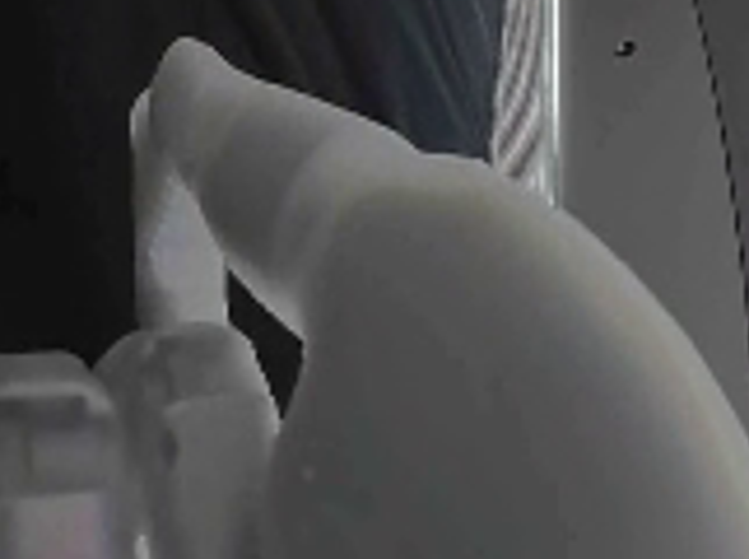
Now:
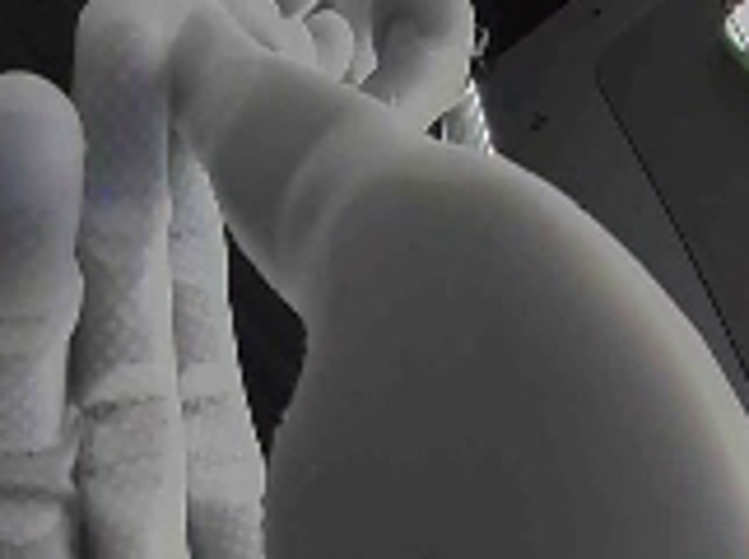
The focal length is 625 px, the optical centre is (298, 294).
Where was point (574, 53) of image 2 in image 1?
out of view
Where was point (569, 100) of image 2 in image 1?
out of view
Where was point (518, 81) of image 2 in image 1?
out of view
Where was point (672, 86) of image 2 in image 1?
out of view
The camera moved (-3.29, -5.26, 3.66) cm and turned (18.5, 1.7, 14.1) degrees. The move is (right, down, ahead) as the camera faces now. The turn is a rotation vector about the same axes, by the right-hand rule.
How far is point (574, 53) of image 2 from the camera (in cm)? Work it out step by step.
Match in image 1: out of view, so can't triangulate
Estimated depth ≈ 227.2 cm
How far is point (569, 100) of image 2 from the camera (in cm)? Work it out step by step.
Match in image 1: out of view, so can't triangulate
Estimated depth ≈ 216.3 cm
